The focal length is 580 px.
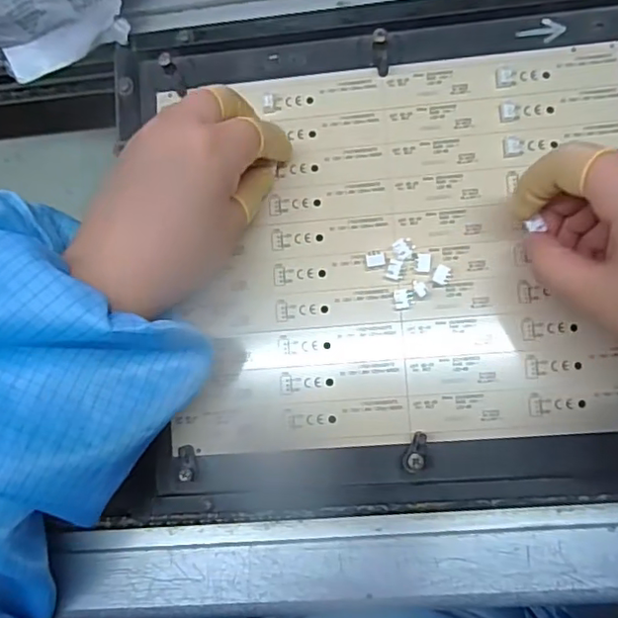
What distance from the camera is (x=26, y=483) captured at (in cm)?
22.4

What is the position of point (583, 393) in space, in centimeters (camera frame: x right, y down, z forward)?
(14.5, 4.5, 30.7)

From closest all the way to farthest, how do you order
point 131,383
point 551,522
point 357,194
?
point 131,383 → point 551,522 → point 357,194

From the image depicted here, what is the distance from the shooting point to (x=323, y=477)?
1.016 ft

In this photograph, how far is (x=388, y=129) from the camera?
1.096ft

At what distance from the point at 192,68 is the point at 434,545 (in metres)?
0.30

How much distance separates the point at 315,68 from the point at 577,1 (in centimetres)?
14.6

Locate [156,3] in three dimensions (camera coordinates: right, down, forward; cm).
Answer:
(-8.8, -17.5, 34.4)

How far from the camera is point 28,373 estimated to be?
0.774ft

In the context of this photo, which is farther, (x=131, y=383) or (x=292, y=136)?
(x=292, y=136)

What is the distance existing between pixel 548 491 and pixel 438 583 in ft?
0.24

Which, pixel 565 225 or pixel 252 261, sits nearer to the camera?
pixel 565 225

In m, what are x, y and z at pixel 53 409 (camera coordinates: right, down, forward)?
(-0.108, 0.043, 0.238)

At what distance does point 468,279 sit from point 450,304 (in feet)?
0.05

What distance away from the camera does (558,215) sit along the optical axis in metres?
0.29

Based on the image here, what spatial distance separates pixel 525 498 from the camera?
0.30 meters

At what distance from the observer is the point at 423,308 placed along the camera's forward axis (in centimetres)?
31.8

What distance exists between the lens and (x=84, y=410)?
24.4 centimetres

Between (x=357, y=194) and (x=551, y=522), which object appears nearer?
(x=551, y=522)

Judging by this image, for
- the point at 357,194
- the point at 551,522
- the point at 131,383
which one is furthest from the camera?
the point at 357,194

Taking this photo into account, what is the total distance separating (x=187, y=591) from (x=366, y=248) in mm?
207

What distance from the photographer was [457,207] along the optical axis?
326mm

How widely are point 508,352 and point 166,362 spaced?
0.18 metres
